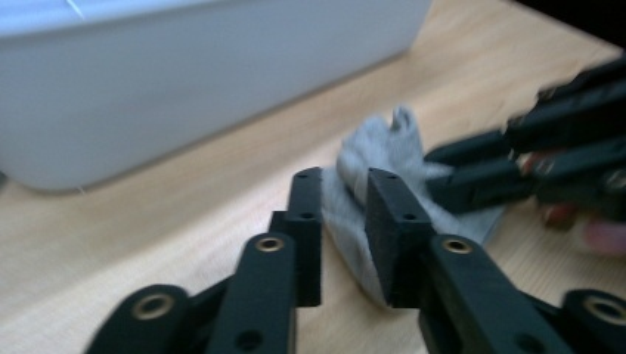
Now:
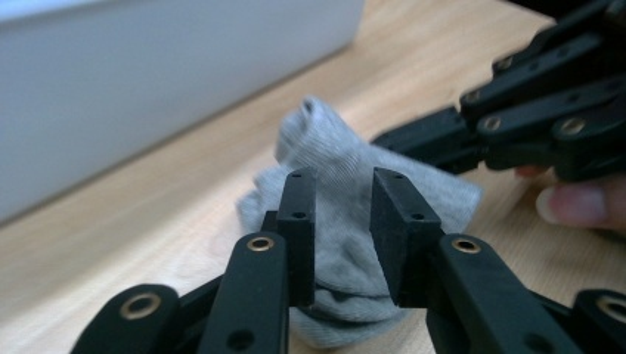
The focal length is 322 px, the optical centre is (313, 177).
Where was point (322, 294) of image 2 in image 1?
hidden
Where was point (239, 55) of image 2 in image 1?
[318, 51]
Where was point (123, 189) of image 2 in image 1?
[209, 159]
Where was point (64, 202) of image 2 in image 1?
[161, 165]
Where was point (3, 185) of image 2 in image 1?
[125, 143]
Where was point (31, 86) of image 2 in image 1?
[166, 63]
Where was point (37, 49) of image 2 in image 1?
[179, 33]
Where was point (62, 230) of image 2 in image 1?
[162, 188]
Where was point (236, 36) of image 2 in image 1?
[320, 34]
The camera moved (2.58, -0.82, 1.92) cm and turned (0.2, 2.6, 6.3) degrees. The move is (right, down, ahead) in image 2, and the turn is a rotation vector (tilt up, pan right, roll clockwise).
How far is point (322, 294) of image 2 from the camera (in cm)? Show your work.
In image 1: hidden, so can't triangulate
Estimated depth: about 10.2 cm
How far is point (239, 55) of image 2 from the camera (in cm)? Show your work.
In image 1: (318, 51)
Lens distortion: small
With the camera's turn undone = (318, 51) rotated by (-0.2, -2.6, -6.3) degrees = (290, 53)
Disparity in x = 290 - 239 = 51 px
Pixels from centre = 290 - 313 = -23 px
Depth = (focal length * move right - pixels from centre * move ahead) / disparity = (322 * 2.58 - (-23) * 1.92) / 51 = (830.76 - (-44.16)) / 51 = 874.92 / 51 = 17.2 cm
